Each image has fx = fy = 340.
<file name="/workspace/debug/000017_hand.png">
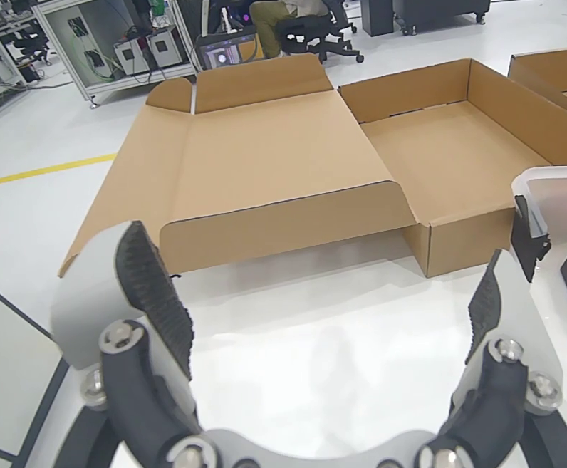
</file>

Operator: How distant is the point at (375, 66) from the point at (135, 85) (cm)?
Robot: 208.3 cm
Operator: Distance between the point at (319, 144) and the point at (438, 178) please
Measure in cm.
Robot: 15.1 cm
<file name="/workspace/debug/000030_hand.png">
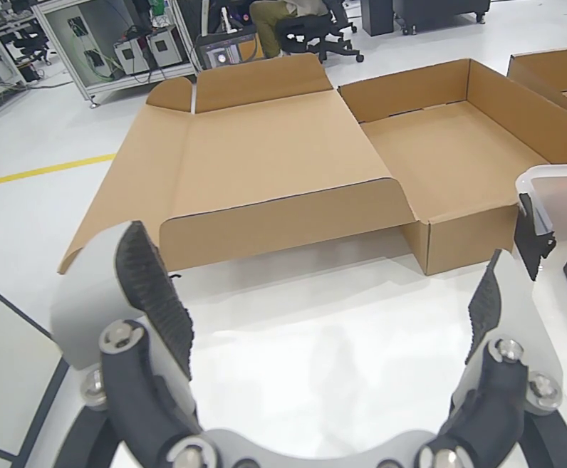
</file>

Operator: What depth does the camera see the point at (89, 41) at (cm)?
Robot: 303.0 cm
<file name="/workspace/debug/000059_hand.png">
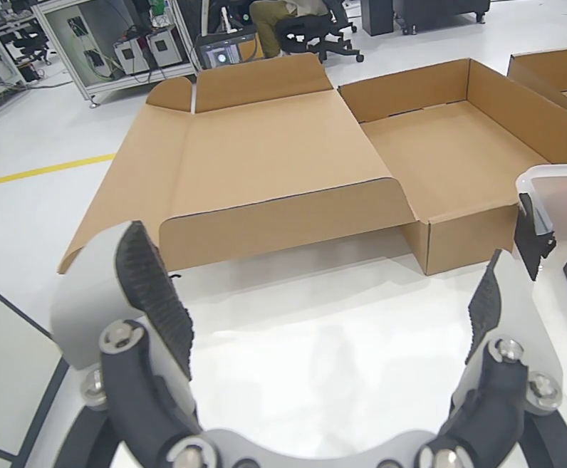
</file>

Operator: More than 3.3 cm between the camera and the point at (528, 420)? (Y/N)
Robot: Y
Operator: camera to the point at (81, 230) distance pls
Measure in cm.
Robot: 28.4 cm
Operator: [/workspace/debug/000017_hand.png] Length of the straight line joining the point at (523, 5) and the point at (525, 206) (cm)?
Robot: 427.1 cm
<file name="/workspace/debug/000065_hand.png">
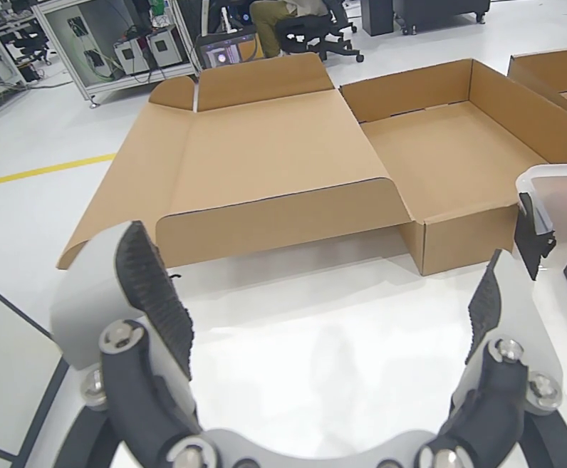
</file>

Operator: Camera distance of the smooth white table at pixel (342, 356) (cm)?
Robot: 26.8 cm
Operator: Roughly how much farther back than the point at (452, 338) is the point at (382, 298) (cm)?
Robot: 4.2 cm
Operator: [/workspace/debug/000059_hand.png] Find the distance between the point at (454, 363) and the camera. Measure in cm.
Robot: 24.0 cm
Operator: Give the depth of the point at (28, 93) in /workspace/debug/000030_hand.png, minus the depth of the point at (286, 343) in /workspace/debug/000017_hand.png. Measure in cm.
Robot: 372.4 cm
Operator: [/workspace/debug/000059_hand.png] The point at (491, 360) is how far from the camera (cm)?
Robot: 7.7 cm
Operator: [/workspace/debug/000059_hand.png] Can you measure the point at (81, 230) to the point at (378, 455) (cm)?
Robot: 28.9 cm
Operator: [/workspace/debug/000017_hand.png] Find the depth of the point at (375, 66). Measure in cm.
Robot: 269.6 cm
